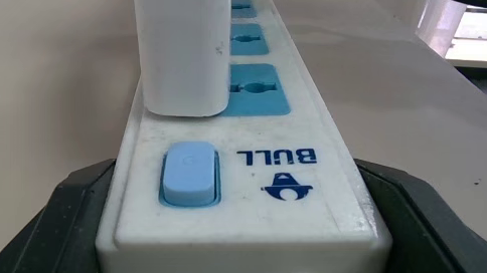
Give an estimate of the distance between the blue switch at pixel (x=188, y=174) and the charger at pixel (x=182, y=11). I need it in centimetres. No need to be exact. 4 centimetres
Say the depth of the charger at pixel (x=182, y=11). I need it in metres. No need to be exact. Approximately 0.09 metres.
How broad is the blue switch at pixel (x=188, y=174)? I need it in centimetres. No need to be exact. About 1 centimetre.
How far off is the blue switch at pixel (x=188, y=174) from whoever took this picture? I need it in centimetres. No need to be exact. About 8 centimetres.
